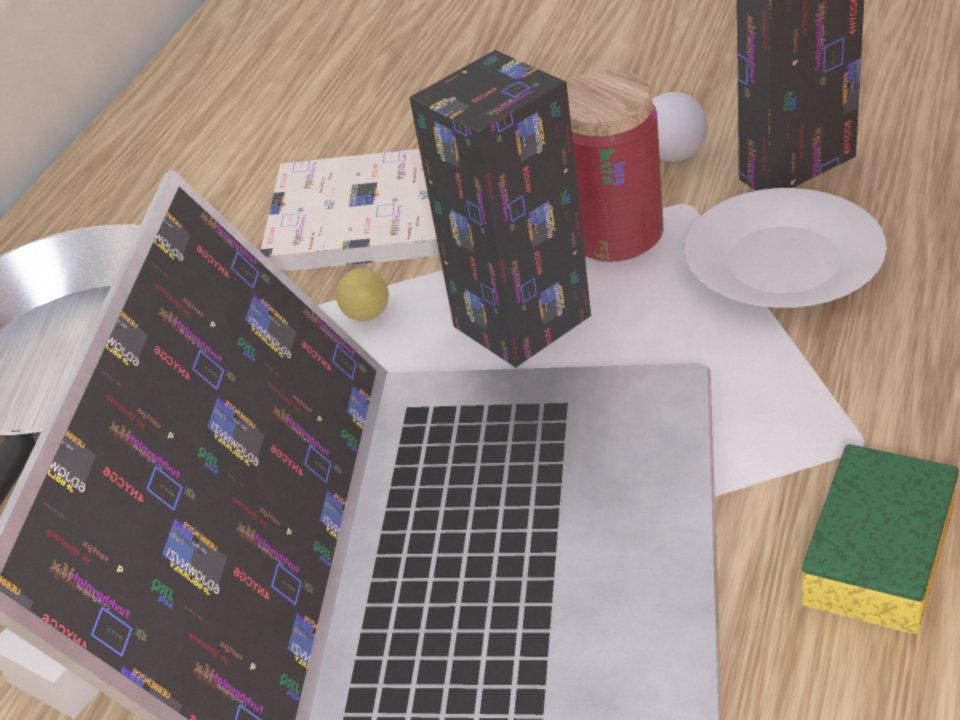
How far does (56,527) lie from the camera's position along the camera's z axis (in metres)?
0.676

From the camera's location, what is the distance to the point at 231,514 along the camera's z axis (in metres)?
0.780

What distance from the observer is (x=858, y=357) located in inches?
36.89

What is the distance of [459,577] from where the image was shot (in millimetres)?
822

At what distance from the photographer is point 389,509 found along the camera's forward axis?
872mm

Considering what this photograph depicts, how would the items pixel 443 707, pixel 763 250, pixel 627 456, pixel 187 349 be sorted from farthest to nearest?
1. pixel 763 250
2. pixel 627 456
3. pixel 187 349
4. pixel 443 707

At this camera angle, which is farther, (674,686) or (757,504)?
(757,504)

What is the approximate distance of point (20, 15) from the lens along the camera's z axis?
4.076ft

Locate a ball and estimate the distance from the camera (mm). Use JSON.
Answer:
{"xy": [362, 294], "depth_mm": 1010}

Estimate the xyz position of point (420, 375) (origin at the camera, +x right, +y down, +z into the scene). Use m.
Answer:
(-0.042, 0.011, 0.964)

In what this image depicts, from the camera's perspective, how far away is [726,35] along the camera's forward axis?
4.225ft

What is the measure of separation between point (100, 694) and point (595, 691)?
0.294 metres

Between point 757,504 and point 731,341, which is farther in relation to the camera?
point 731,341

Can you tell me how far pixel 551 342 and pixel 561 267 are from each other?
0.060 metres

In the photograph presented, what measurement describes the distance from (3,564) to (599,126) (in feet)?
1.703

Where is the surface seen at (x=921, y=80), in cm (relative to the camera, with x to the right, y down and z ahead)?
(38.1, -24.1, 118.5)

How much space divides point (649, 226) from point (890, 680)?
1.347ft

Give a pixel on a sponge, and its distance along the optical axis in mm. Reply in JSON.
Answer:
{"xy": [880, 538], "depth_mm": 772}

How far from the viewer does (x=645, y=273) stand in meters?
1.035
